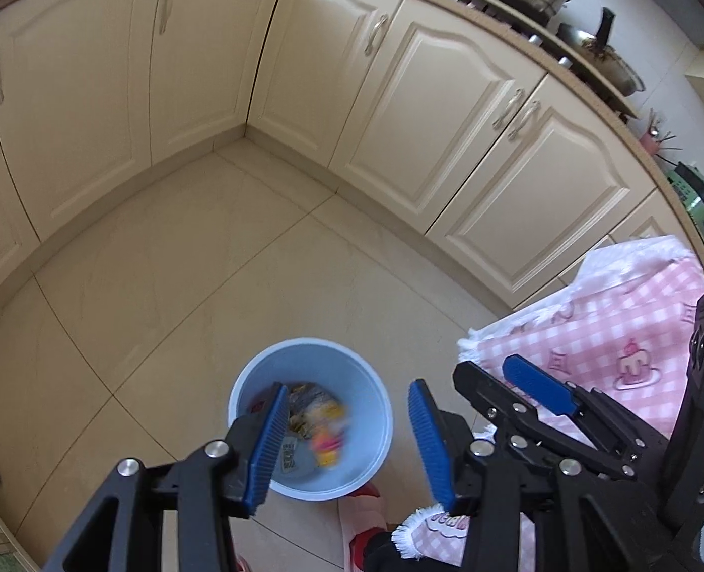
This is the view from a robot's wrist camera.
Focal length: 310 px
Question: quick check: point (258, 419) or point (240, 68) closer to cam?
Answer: point (258, 419)

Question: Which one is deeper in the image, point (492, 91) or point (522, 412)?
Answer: point (492, 91)

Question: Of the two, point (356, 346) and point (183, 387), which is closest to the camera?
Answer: point (183, 387)

